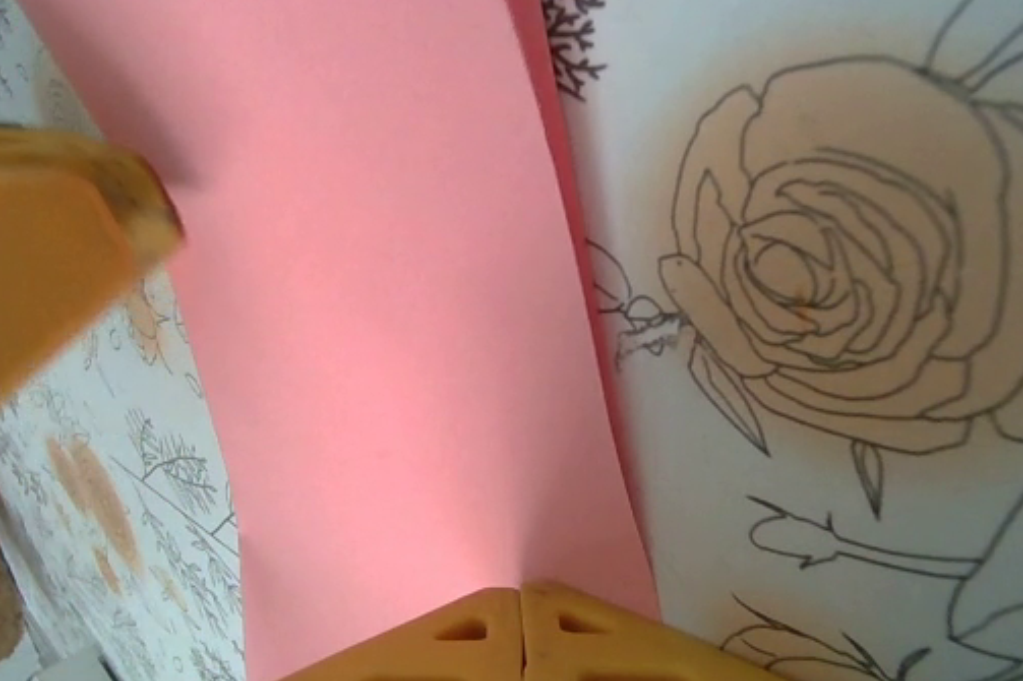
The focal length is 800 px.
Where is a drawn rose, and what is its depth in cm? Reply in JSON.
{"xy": [891, 234], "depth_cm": 4.9}
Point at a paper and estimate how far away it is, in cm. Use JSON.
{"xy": [285, 25], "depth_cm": 8.1}
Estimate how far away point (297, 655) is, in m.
0.154
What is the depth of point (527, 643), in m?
0.076
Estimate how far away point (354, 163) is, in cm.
8.2
